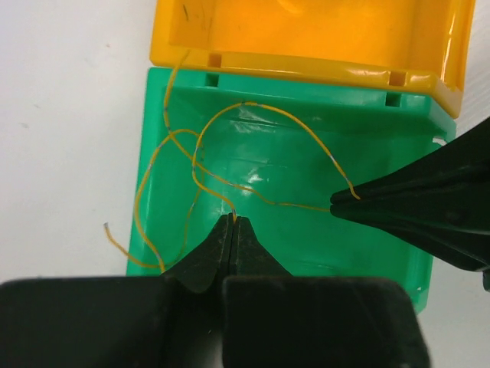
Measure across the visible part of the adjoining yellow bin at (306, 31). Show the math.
True span ≈ 17.9 cm
Opposite edges: (154, 17), (466, 59)
Apparent span = √((466 - 154)² + (59 - 17)²) = 315 px
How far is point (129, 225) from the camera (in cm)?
23.9
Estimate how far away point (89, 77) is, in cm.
23.7
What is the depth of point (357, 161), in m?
0.218
